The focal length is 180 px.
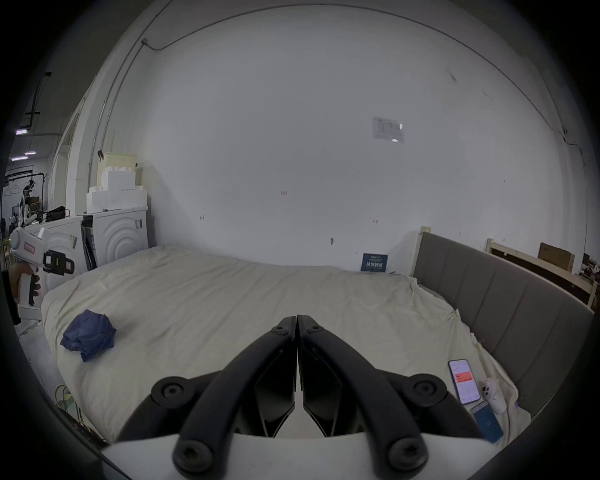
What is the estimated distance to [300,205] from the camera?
44.16 inches

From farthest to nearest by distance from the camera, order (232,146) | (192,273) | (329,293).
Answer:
(232,146)
(192,273)
(329,293)

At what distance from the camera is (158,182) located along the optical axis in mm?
1225

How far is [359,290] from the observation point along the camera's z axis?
819mm

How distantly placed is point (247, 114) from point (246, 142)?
0.725 feet

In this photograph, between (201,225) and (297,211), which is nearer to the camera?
(297,211)

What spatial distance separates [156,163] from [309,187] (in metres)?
1.463

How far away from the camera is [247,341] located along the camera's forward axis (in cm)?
45.7

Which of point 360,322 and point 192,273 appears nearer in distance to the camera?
point 360,322

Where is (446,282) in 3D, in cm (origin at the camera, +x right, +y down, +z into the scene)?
(68.9, 20.0, 63.5)

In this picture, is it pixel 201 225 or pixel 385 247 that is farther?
pixel 201 225

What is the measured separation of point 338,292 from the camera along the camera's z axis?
31.59 inches

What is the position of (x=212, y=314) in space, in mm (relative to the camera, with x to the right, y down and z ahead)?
(-311, 263, 549)

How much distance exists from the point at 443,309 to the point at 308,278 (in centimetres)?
69.4

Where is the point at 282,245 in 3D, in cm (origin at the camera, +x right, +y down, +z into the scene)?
(-11.5, 3.1, 118.5)

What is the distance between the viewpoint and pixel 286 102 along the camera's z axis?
983 millimetres

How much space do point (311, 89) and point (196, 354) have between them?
151.7 cm

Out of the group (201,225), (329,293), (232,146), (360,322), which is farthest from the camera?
(201,225)

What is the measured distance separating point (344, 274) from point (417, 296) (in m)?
0.438

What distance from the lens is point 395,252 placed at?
43.41 inches

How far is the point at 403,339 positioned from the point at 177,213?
5.504 ft

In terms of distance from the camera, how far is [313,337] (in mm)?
76

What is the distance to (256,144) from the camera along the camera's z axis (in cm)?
107.1
